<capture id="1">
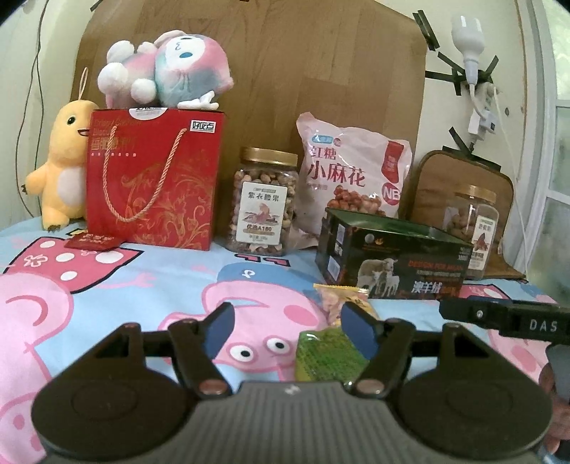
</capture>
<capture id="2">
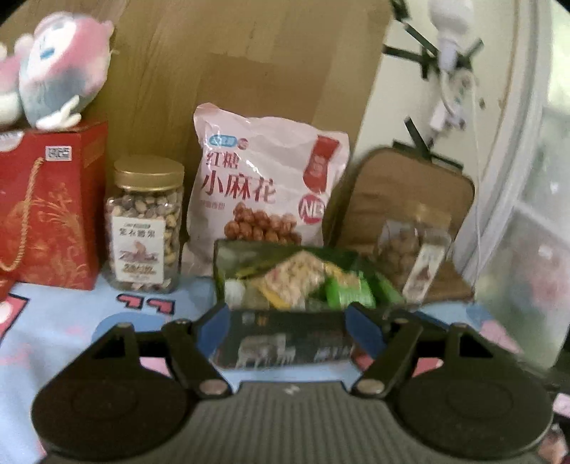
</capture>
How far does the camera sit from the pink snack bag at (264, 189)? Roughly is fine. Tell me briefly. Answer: Somewhere near 334 millimetres.
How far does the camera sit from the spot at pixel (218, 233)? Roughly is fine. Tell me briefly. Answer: 338 millimetres or so.
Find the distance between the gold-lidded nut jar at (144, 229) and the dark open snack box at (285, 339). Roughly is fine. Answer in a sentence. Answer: They're about 188 millimetres apart.
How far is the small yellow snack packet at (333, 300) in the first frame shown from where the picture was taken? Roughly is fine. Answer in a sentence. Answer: The small yellow snack packet at (333, 300) in the first frame shown sits about 252 millimetres away.
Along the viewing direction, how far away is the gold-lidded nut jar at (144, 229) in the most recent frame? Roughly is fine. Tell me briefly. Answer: Depth: 258 millimetres.
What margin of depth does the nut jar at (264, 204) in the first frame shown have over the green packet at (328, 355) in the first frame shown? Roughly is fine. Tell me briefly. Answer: Around 192 millimetres deeper.
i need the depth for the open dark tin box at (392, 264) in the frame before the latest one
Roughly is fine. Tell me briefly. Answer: Around 296 millimetres.
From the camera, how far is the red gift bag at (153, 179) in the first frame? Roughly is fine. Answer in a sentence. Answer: I'd estimate 319 millimetres.
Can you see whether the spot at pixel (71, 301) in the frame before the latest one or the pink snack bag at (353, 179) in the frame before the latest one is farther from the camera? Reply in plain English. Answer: The pink snack bag at (353, 179) in the frame before the latest one.
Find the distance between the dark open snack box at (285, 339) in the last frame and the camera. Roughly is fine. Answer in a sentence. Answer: I'd say 234 millimetres.
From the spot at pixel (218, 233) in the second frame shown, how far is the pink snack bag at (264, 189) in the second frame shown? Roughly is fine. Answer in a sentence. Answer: They're about 82 millimetres apart.
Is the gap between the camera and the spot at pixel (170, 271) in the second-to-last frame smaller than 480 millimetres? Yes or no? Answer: Yes
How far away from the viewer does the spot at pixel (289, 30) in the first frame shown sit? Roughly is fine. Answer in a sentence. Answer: That's 379 millimetres.
